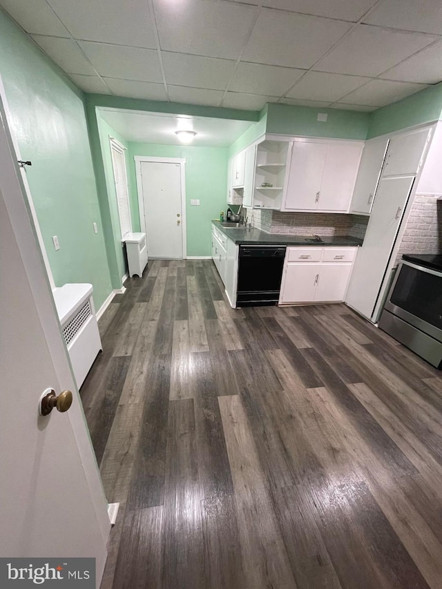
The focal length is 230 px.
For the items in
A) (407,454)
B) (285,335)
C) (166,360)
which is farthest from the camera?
(285,335)

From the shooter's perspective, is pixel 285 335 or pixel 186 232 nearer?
pixel 285 335

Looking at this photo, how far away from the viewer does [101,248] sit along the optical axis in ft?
10.3

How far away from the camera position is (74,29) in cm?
163

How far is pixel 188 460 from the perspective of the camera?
141 centimetres

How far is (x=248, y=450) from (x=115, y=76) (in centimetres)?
346

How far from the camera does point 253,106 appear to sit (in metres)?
2.92

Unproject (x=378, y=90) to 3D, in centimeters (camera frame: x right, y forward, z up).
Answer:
(161, 237, 209)

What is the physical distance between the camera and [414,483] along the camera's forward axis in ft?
4.37

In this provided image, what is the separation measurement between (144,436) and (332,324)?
8.13 ft

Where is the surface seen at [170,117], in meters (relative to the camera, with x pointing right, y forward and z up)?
(-0.65, 2.97, 2.27)

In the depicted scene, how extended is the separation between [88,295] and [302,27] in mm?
2498

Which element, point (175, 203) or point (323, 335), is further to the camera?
point (175, 203)

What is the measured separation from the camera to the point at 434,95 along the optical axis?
2225 mm

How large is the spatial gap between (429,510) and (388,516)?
23cm

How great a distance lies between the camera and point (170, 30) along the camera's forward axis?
1.60 metres

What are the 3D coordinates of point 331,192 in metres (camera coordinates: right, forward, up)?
(1.54, 3.23, 1.42)

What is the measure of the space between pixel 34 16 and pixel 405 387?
3.90m

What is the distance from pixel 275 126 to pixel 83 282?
117 inches

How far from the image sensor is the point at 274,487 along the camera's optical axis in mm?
1298

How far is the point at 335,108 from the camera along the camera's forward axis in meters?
2.89

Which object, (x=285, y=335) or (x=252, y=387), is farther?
(x=285, y=335)

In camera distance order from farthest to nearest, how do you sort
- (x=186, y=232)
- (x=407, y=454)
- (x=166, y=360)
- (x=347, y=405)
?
(x=186, y=232), (x=166, y=360), (x=347, y=405), (x=407, y=454)
